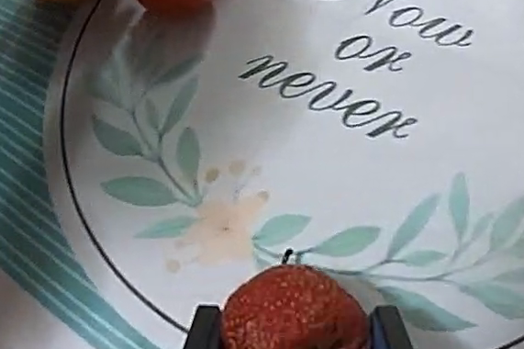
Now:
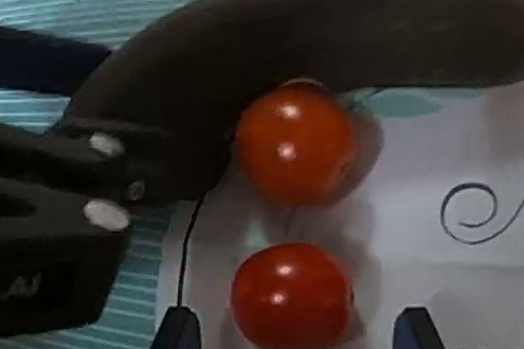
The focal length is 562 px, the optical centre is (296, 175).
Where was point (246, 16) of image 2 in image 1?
out of view
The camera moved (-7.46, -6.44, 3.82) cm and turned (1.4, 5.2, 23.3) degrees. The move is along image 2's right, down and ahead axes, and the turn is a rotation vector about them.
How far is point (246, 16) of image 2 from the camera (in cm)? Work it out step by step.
In image 1: out of view, so can't triangulate
Depth by eye: about 13.6 cm
